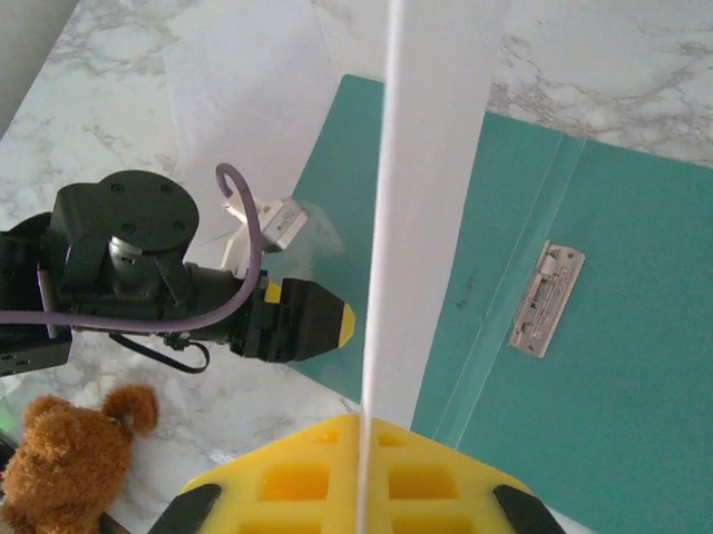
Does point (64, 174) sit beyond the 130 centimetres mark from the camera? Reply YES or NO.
NO
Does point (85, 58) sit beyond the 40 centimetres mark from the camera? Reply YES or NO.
YES
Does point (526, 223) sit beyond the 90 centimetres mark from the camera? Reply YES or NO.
NO
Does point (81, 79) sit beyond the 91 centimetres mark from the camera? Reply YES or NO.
NO
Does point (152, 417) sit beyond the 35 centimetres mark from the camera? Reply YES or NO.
YES
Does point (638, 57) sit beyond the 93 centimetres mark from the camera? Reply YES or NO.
NO
